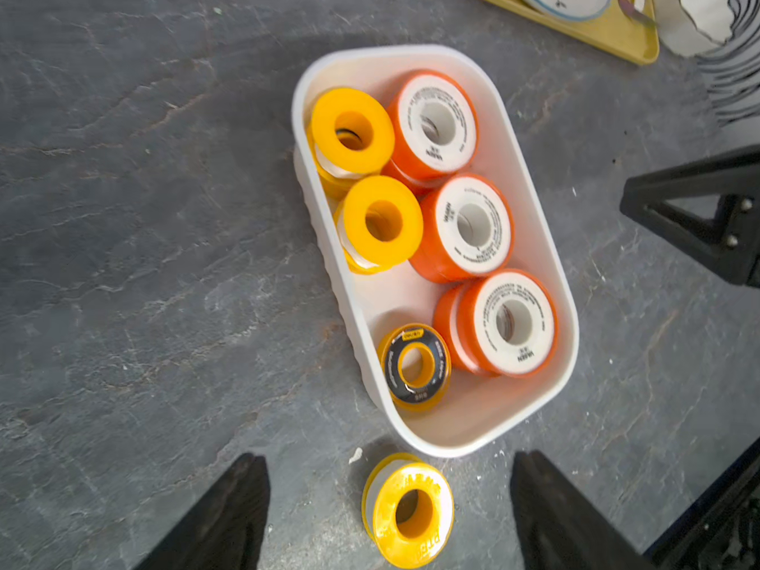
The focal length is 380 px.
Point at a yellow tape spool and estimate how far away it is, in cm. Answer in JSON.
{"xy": [409, 506], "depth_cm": 26.2}
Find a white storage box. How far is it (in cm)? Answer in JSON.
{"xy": [382, 300], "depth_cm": 28.4}
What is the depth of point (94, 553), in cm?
19.8
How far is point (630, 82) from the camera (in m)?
0.47
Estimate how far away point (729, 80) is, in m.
0.57
